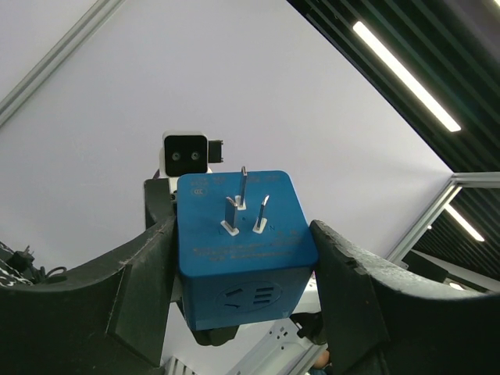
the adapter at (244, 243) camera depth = 5.1 in
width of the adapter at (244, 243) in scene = 2.3 in
